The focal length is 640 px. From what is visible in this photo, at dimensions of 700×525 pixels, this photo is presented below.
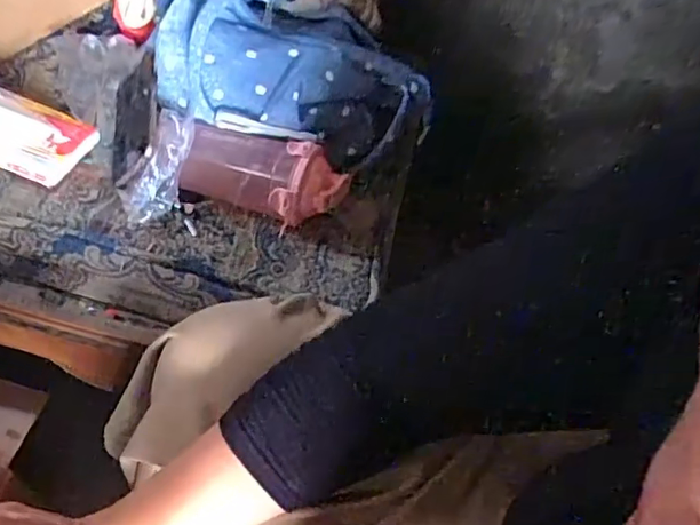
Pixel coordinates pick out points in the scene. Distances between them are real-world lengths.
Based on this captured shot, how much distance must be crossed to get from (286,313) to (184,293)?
0.19m

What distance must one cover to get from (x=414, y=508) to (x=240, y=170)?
0.38m

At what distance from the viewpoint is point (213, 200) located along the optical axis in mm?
685

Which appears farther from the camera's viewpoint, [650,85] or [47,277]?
[650,85]

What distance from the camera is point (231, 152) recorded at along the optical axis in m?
0.66

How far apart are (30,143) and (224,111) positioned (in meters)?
0.21

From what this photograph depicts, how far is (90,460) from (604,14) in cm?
84.3

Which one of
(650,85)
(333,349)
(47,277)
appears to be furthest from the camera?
(650,85)

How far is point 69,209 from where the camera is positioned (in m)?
0.64

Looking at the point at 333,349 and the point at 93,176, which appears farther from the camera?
the point at 93,176

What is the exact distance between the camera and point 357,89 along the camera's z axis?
0.70 metres

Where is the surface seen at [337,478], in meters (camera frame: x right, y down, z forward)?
(-0.009, 0.146, 0.427)

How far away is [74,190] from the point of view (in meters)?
0.66

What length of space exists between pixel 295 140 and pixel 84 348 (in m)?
0.32

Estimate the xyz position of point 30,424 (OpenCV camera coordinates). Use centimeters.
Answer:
(-39.0, 19.8, 70.0)

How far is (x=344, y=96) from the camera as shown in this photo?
0.70 m

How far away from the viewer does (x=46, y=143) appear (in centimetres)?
64.7

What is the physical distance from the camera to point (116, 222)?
645mm

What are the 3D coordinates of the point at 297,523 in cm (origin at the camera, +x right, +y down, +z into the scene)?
(-3.6, 18.0, 42.6)

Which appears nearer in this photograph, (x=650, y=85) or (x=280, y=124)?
(x=280, y=124)

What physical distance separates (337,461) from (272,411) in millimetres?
55

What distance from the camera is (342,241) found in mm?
711

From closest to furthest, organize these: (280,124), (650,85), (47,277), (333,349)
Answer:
(333,349) < (47,277) < (280,124) < (650,85)
